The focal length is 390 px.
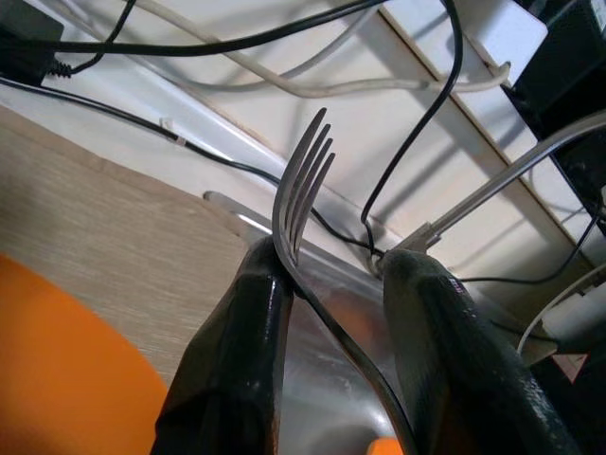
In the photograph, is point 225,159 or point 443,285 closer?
point 443,285

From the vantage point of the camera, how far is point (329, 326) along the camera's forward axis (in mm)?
88

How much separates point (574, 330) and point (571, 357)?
0.044m

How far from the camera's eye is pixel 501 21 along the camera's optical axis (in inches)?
12.68

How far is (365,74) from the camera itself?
0.378m

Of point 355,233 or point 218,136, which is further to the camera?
point 355,233

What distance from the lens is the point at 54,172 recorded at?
9.12 inches

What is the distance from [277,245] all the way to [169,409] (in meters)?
0.040

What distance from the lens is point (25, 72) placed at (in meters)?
0.264

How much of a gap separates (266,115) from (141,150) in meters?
0.133

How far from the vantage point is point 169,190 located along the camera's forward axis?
0.293 metres

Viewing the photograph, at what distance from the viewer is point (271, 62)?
351 millimetres

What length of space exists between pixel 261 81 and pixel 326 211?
0.579 feet

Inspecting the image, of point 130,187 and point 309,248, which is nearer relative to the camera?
point 130,187

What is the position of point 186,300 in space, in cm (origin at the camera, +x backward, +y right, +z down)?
(-23.5, -7.5, 4.2)

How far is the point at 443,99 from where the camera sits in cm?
30.6

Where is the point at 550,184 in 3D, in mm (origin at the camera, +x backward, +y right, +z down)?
(-497, 319, -64)
